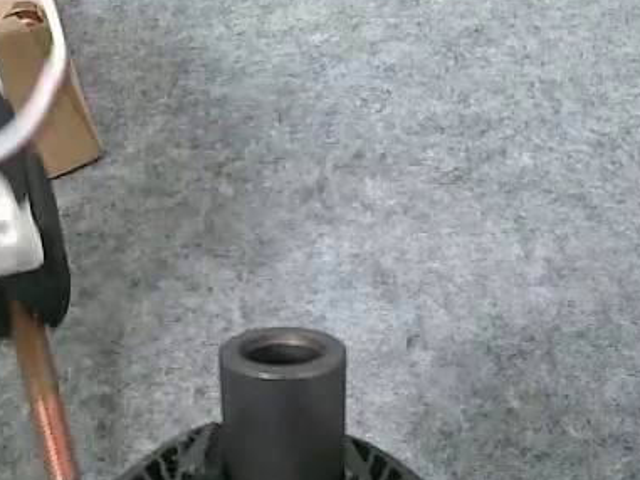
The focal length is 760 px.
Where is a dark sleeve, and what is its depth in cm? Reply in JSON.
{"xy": [283, 403], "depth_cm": 11.3}
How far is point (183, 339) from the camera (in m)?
0.259
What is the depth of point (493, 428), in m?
0.235
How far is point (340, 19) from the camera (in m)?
0.317
